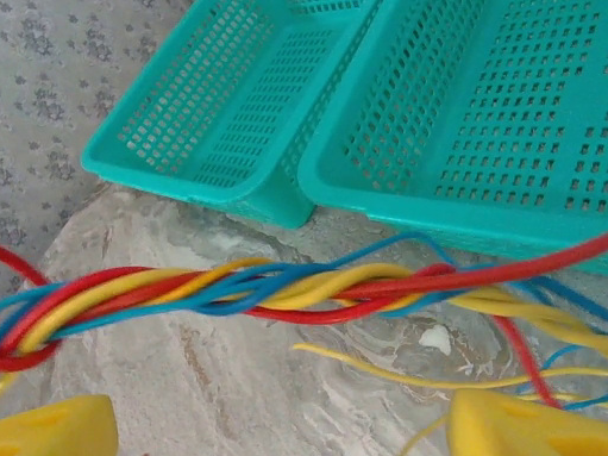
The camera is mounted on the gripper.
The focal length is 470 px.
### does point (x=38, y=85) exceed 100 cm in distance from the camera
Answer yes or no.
No.

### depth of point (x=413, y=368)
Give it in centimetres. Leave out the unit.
30.8

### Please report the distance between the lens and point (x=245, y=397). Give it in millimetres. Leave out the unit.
352

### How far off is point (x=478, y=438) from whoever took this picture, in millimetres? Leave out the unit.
82

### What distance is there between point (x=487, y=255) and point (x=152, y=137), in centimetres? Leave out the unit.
36.7

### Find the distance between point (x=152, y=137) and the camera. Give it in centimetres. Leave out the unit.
51.1

